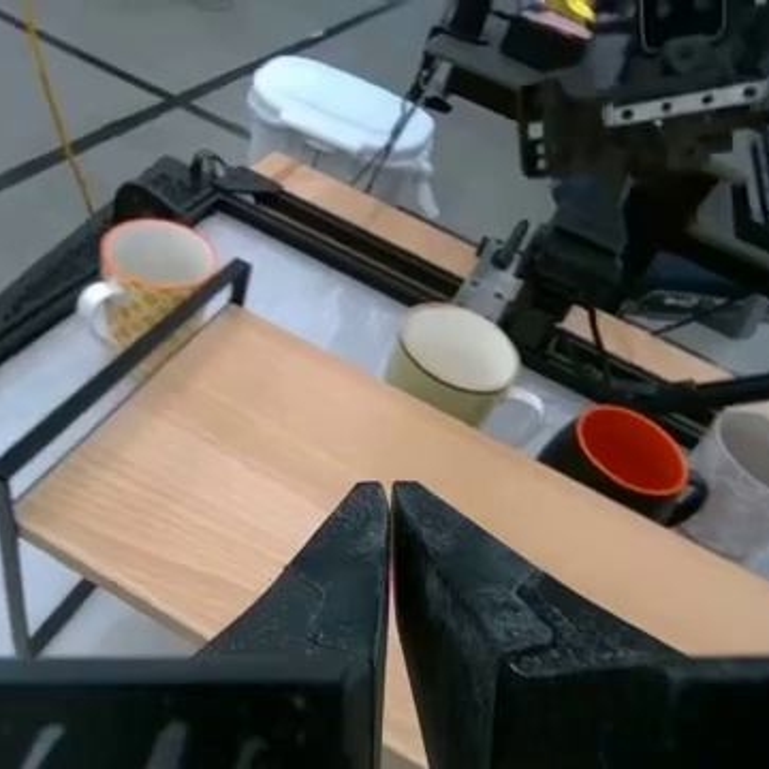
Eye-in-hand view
**Question:** The cream mug near (453,362): left or right of the hand? Answer in JSON.
**Answer:** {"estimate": "right"}

**Question:** how far till the fingertips are even with the cream mug near (453,362)
Use mm. Answer in JSON.
**Answer:** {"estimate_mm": 398}

